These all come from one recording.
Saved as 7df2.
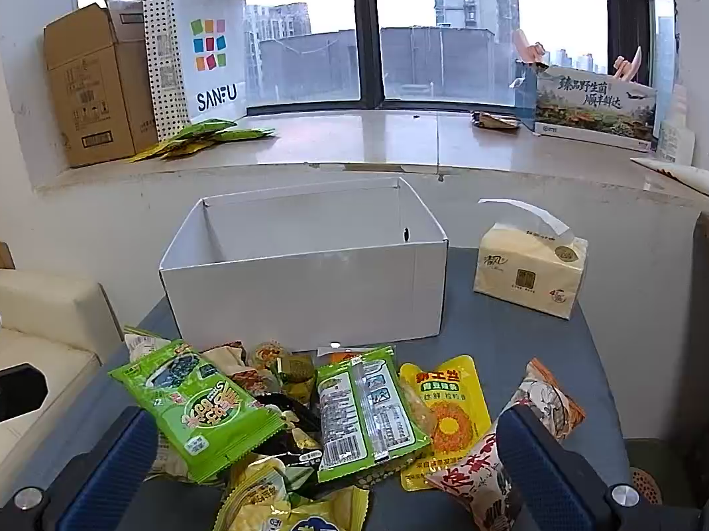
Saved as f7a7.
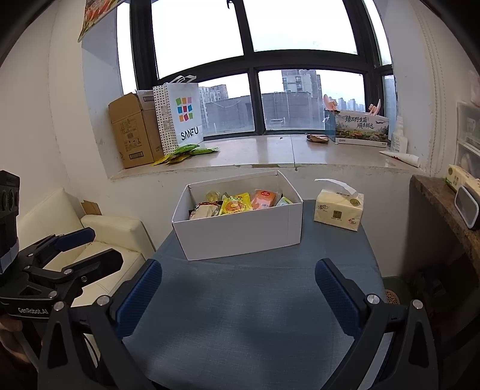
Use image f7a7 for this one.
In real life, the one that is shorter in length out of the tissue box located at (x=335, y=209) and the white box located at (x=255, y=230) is the tissue box.
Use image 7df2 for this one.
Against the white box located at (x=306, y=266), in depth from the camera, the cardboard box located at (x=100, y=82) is farther.
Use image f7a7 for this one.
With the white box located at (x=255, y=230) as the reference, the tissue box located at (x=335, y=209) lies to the right in the picture.
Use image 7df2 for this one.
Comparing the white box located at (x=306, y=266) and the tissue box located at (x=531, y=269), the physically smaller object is the tissue box.
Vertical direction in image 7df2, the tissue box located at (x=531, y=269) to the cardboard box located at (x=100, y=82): up.
